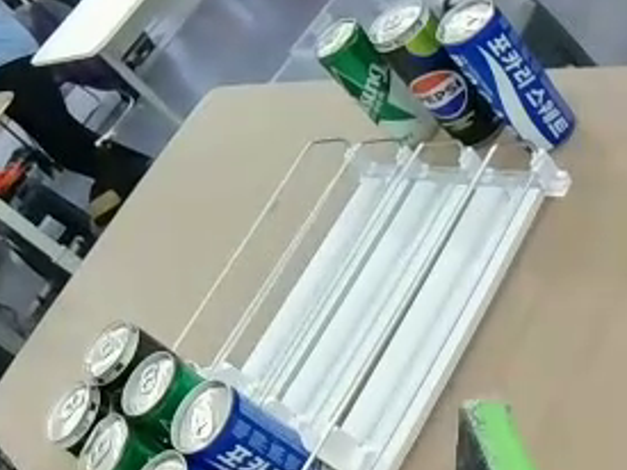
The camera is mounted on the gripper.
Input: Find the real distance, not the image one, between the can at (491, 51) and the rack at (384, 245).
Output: 198 millimetres
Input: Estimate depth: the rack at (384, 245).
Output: 711 millimetres
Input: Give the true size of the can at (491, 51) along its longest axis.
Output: 135 millimetres
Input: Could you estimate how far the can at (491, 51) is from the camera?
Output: 598 millimetres
